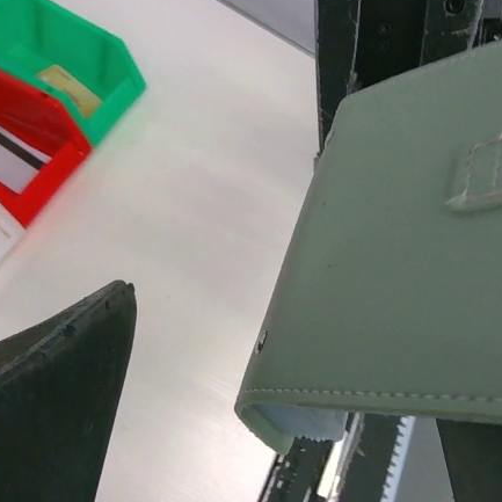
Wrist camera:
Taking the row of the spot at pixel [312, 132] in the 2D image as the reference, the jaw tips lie below it.
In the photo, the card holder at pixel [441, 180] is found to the right of the gripper.
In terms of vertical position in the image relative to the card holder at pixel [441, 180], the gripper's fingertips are further down.
